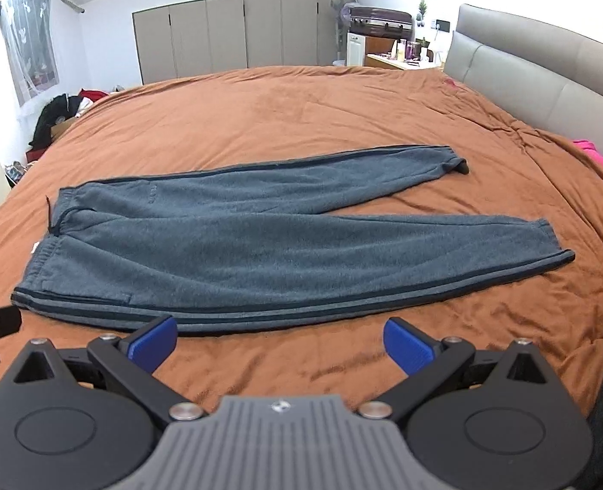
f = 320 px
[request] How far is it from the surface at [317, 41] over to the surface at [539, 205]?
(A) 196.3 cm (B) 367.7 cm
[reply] (B)
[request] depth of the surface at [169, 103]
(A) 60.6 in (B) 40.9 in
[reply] (B)
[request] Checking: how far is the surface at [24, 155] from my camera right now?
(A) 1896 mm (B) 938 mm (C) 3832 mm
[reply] (A)
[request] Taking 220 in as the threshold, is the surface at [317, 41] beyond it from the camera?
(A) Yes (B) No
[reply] (B)
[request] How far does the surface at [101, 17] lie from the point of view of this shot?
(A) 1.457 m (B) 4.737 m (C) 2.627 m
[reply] (C)
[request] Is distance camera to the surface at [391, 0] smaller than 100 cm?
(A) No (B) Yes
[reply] (A)
